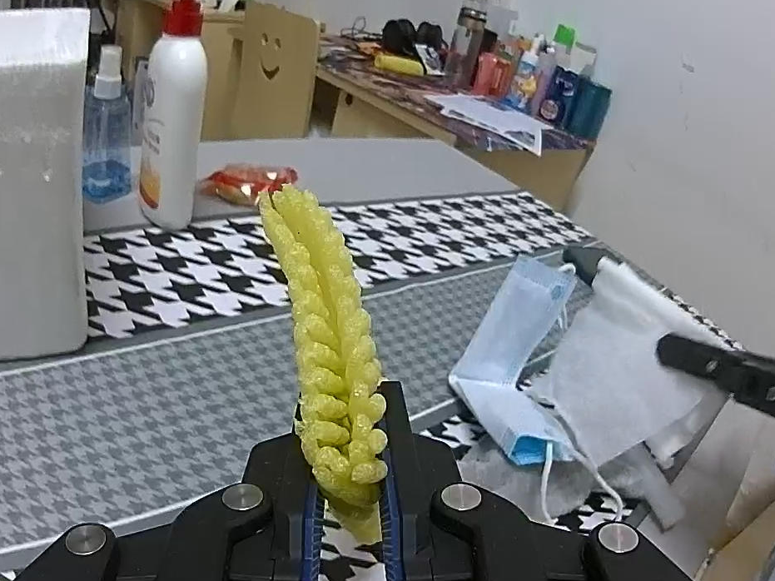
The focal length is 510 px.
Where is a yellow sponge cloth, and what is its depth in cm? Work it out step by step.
Pixel: (333, 344)
Endpoints: (297, 370), (377, 356)
Span in the image = √((377 - 297)² + (370 - 356)²) = 81 px
Real span ≈ 1.5 cm
Distance = focal length × real span / span in the image = 510 × 1.5 / 81 = 9.4 cm
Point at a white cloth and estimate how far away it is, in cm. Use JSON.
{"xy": [616, 360], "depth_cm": 24.0}
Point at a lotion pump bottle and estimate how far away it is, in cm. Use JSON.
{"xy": [175, 119], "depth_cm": 33.4}
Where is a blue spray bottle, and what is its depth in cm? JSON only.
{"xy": [108, 136], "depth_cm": 37.2}
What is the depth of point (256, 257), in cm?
37.8
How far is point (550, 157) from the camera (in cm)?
107.7
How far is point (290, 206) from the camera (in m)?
0.11
